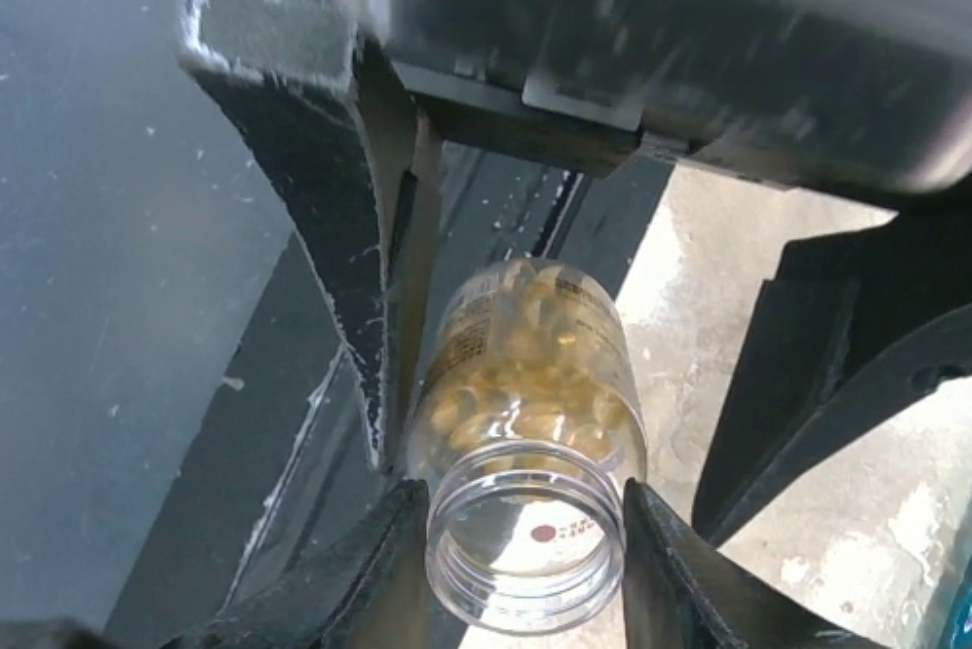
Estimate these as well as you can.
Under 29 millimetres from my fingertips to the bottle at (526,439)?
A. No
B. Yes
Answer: B.
